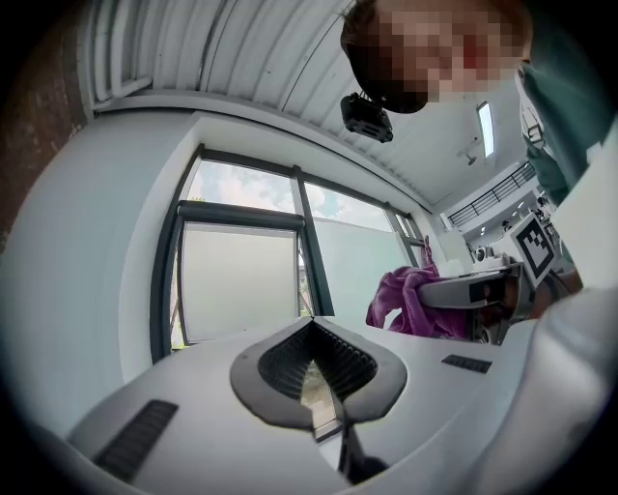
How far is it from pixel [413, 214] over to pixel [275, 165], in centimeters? 277.2 centimeters.
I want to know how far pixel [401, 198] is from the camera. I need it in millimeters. 2192 millimeters.
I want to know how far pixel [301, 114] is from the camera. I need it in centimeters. 111.6 centimeters.
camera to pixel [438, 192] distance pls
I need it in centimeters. 251.7 centimeters.
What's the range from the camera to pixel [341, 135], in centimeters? 137.8 centimeters.
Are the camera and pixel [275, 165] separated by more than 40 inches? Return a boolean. True
